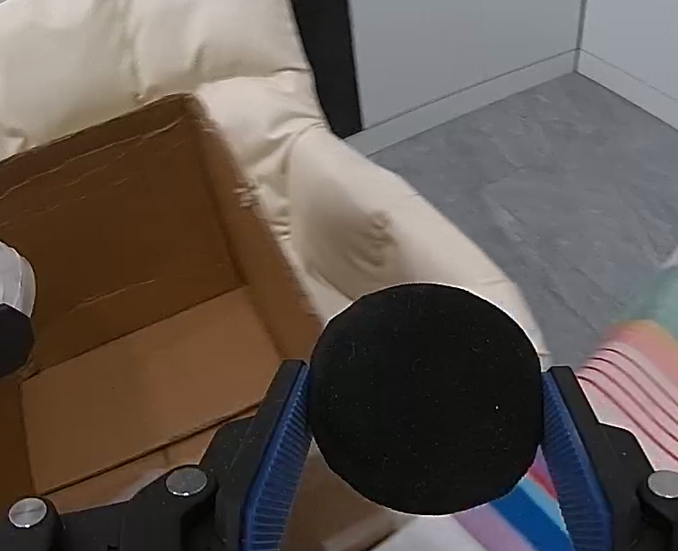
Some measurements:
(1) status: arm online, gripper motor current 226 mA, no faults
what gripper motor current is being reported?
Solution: The gripper motor current is 226 mA.
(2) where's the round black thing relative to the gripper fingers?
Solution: between the two fingers
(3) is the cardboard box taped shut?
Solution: No, the box is open and you can see inside it.
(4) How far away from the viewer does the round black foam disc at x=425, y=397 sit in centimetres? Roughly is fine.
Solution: 11 centimeters or so.
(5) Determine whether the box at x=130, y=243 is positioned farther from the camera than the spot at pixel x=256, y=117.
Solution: No.
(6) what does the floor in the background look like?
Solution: grey, stone-look floor
